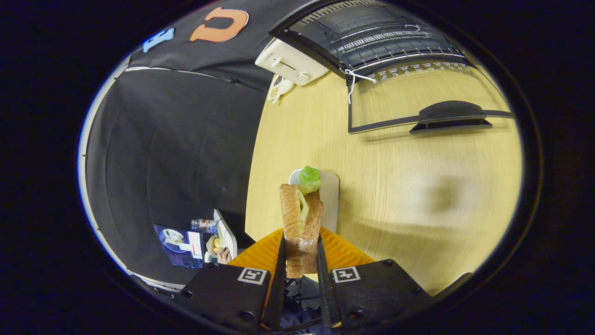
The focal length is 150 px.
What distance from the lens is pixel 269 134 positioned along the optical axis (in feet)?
1.389

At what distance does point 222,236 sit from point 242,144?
1.982 ft

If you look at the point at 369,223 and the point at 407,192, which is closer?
the point at 407,192

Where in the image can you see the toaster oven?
(372, 37)

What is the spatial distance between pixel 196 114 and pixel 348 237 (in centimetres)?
90.9

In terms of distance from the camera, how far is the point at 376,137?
18.2 cm

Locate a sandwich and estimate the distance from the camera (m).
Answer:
(301, 218), 0.120 m

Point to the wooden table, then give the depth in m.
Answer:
[395, 186], 0.151 m

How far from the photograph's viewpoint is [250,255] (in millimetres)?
82

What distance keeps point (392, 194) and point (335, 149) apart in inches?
4.71

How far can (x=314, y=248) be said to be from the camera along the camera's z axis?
0.103 m

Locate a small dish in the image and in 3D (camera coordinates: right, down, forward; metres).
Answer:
[279,88], at (-0.074, -0.306, 0.417)

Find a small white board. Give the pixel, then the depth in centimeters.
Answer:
(329,195), 19.2 centimeters

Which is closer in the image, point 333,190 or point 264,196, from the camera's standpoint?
point 333,190

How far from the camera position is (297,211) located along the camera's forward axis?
123mm

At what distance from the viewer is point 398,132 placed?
0.515 ft

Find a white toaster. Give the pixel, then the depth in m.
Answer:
(290, 63), 0.229 m

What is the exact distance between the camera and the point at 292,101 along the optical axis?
1.181ft

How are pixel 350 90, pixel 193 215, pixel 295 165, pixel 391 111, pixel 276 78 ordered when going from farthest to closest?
pixel 193 215 > pixel 276 78 > pixel 295 165 > pixel 350 90 > pixel 391 111

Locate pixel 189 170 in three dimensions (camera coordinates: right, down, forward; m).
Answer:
(-0.652, 0.006, 0.687)

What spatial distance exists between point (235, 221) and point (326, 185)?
3.107 feet

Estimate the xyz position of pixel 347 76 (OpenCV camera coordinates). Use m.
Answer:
(0.083, -0.196, 0.210)

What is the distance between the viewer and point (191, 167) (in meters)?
0.690
